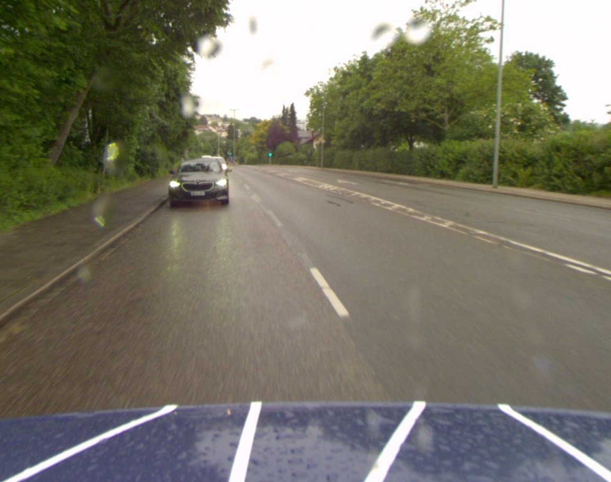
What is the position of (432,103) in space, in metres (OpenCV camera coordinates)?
(9.21, -10.17, 35.59)

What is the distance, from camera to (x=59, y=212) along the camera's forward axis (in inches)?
460

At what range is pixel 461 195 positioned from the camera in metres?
20.3

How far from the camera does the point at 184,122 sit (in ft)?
115

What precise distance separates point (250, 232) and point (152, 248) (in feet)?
7.78

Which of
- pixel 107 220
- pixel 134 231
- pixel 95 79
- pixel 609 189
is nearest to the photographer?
pixel 134 231

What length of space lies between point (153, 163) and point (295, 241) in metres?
22.2

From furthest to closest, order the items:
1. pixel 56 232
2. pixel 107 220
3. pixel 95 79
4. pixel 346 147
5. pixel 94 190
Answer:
pixel 346 147 → pixel 94 190 → pixel 95 79 → pixel 107 220 → pixel 56 232

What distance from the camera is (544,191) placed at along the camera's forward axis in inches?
867

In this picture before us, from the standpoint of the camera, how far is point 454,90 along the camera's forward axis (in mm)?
31116

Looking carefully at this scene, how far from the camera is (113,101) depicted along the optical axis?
1752cm

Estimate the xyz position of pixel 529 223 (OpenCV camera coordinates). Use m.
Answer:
(5.28, -0.51, 12.25)

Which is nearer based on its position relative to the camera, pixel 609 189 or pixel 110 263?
pixel 110 263

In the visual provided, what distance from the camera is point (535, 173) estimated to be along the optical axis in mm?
23544

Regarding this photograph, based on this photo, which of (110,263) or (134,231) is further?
(134,231)

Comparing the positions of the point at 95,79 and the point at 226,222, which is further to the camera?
the point at 95,79

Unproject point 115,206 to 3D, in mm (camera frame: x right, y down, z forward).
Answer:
(-5824, -1047, 14205)

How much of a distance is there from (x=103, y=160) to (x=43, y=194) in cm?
1004

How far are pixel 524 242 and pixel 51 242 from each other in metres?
8.58

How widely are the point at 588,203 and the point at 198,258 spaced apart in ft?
48.9

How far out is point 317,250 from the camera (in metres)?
8.67

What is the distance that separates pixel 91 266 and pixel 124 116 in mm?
12874

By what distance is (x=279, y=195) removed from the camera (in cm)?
1961
